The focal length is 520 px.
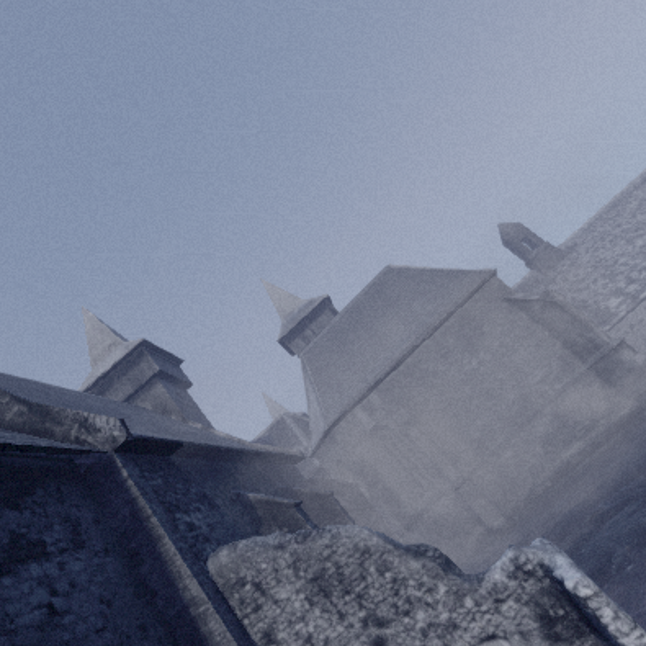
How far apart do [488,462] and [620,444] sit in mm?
4688

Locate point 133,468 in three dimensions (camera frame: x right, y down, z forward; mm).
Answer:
(-3281, 2525, 8591)

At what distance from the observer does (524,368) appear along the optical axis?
22.9m

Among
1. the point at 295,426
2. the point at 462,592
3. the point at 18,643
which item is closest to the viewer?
the point at 18,643

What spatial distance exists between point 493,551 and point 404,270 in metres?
13.4

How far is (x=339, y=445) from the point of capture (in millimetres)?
24771

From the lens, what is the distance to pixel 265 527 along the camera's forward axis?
11.6 m

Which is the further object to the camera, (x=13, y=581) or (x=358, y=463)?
(x=358, y=463)

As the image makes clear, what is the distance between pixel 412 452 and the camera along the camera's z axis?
933 inches

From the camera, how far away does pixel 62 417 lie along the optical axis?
8674 mm

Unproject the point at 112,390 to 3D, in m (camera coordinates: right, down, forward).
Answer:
(-9.52, 3.07, 22.36)

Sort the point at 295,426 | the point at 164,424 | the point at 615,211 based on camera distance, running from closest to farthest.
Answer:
the point at 164,424, the point at 295,426, the point at 615,211

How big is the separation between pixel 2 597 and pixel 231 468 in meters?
8.36

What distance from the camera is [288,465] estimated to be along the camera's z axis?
2004 centimetres

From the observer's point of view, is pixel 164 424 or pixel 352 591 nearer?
pixel 352 591

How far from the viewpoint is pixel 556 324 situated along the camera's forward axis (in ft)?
73.5

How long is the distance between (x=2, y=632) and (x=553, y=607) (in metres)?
6.54

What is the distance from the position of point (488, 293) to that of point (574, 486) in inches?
326

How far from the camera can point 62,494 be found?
24.5 feet

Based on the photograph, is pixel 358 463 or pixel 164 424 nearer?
pixel 164 424

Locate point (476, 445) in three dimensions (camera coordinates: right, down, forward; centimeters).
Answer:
(625, 520, 2294)

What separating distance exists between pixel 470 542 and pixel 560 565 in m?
17.0

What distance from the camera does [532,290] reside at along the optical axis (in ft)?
130
